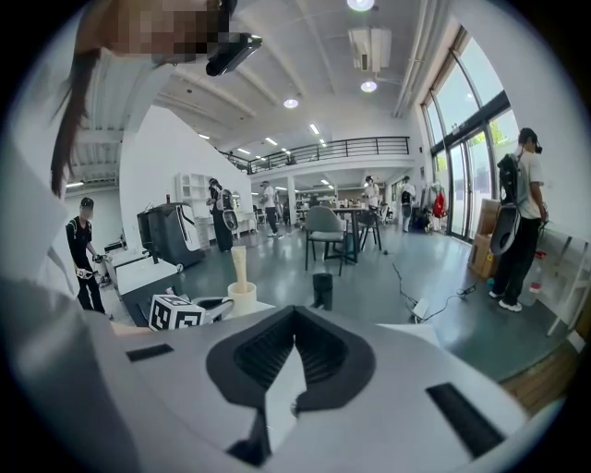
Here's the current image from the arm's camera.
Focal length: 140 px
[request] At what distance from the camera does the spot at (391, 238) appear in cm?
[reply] Around 300 centimeters
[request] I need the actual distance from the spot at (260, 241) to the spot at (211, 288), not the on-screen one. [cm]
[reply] Around 209 centimeters
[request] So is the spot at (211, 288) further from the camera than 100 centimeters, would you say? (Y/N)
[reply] Y
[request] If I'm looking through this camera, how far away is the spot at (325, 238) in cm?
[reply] Around 163 centimeters
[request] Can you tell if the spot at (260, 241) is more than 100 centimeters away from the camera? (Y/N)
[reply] Y
